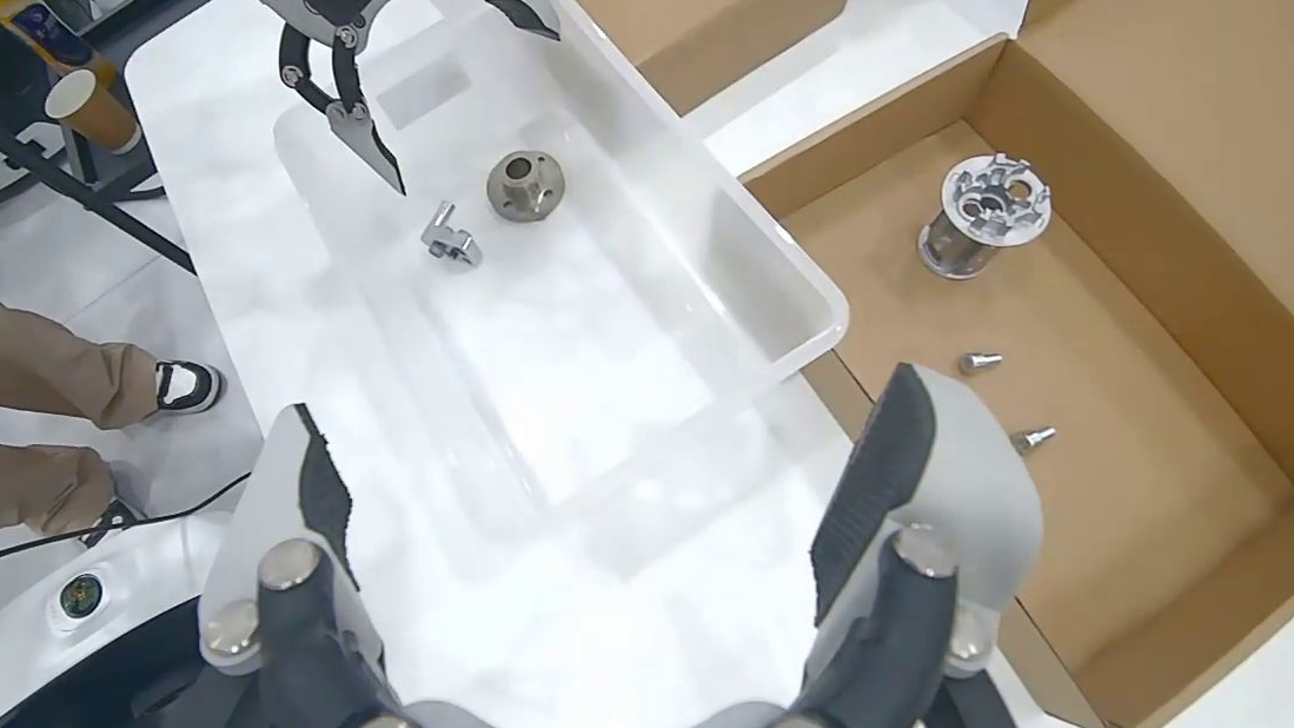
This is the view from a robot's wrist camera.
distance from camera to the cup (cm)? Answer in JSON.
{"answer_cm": 69.6}
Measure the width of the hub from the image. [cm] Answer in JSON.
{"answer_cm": 5.5}
